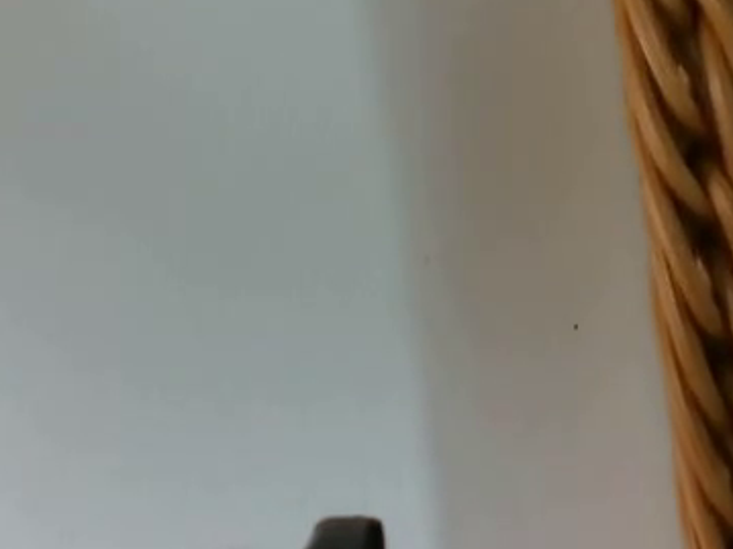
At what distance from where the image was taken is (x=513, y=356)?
21.5 cm

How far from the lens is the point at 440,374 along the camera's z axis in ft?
0.701

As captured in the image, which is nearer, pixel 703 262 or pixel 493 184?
pixel 703 262

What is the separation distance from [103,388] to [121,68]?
53 millimetres

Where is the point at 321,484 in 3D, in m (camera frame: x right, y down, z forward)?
(-0.008, 0.036, 0.213)

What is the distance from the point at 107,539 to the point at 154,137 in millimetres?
67

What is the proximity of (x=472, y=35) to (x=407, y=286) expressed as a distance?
44mm

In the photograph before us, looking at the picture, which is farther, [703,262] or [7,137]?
[7,137]

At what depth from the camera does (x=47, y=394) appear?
8.22 inches

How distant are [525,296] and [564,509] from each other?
3.8cm

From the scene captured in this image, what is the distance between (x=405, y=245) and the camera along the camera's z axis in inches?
8.34

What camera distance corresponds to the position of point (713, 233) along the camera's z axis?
0.519ft

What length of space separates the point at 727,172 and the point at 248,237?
0.276 feet

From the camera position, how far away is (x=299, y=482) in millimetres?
213

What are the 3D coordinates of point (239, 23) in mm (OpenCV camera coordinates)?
(-21, -41, 207)

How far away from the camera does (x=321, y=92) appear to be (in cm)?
20.9

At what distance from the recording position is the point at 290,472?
0.213 metres

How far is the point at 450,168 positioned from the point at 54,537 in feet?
0.295

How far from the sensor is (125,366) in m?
0.209

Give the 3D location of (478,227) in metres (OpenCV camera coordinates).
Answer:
(0.019, -0.008, 0.213)
